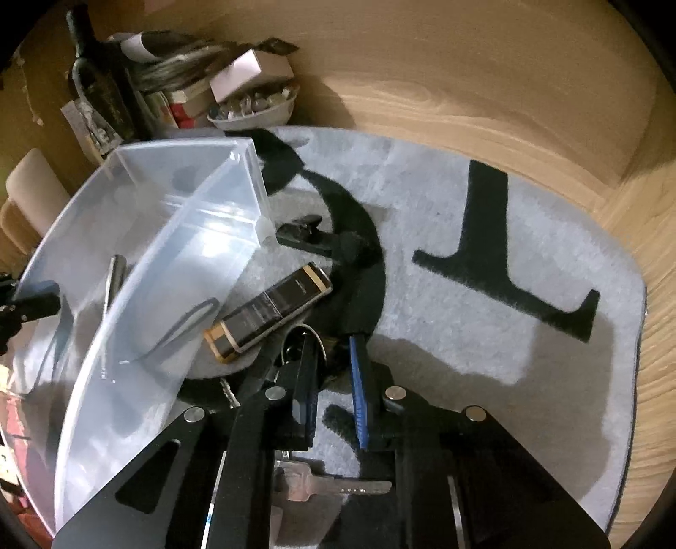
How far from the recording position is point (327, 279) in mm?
154

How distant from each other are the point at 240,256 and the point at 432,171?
17.9 centimetres

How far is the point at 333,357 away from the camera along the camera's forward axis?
0.12 meters

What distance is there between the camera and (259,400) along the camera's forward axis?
0.239 ft

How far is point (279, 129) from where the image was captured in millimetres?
241

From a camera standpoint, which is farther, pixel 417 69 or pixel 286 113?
pixel 286 113

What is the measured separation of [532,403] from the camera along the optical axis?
0.366 ft

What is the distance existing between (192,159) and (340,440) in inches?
7.47

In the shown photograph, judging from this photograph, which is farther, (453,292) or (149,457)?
(453,292)

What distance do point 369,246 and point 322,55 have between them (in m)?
0.25

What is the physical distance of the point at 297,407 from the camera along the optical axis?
72 mm

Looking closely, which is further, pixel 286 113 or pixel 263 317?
pixel 286 113

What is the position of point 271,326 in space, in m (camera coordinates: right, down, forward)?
(-0.034, 0.025, 0.142)

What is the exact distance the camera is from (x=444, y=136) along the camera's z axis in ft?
0.83

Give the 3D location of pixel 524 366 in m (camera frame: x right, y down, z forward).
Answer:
(0.122, 0.054, 0.125)

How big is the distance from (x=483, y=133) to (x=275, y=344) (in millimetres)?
302

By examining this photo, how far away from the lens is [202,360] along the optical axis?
0.14 m
